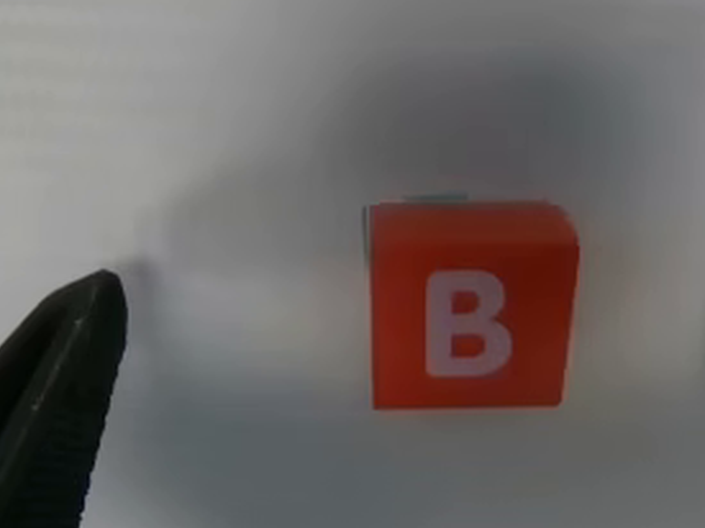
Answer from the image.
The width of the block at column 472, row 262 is 0.029 m.
